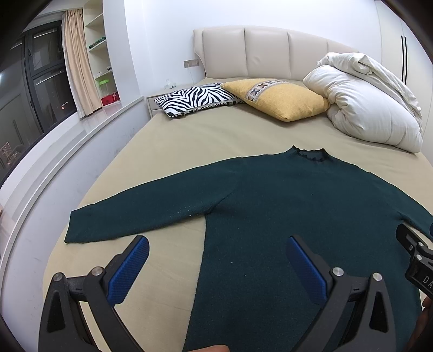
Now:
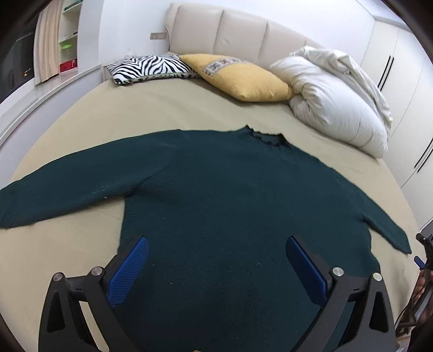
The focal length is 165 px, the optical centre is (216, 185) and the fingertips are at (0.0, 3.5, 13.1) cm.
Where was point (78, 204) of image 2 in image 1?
[164, 222]
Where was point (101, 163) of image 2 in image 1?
[179, 189]
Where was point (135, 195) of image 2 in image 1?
[213, 213]
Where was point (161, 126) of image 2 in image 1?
[221, 155]
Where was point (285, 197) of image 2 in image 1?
[330, 205]
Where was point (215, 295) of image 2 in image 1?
[275, 285]
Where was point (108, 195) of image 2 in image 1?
[192, 213]
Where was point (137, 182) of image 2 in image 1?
[215, 203]
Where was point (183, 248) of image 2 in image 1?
[252, 250]
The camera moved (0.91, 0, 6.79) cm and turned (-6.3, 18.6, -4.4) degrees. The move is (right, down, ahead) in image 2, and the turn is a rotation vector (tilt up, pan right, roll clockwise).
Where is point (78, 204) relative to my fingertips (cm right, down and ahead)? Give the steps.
Match in image 1: (164, 222)
Lens distortion: too large to triangulate
Depth ~ 15.9 cm
Right of the camera ~ -18.1 cm
Down from the camera ~ 2.4 cm
From the fingertips = (right, down, depth) - fingertips = (-18.1, 2.4, 15.9) - (0.0, 3.5, 13.1) = (-18.1, -1.1, 2.8) cm
Between the fingers? no
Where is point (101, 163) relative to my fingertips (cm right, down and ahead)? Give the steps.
Match in image 1: (179, 189)
Lens distortion: too large to triangulate
Depth ~ 21.0 cm
Right of the camera ~ -17.9 cm
Down from the camera ~ -3.5 cm
From the fingertips = (right, down, depth) - fingertips = (-17.9, -3.5, 21.0) - (0.0, 3.5, 13.1) = (-17.9, -7.0, 7.9) cm
Between the fingers? no
